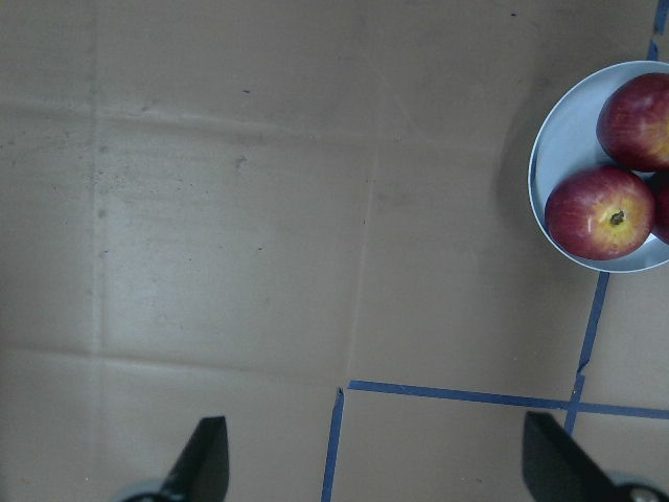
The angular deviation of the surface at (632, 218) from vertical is 89 degrees.
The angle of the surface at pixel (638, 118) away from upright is 51 degrees.
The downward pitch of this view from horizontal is 78 degrees.
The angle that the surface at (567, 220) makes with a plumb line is 20 degrees.
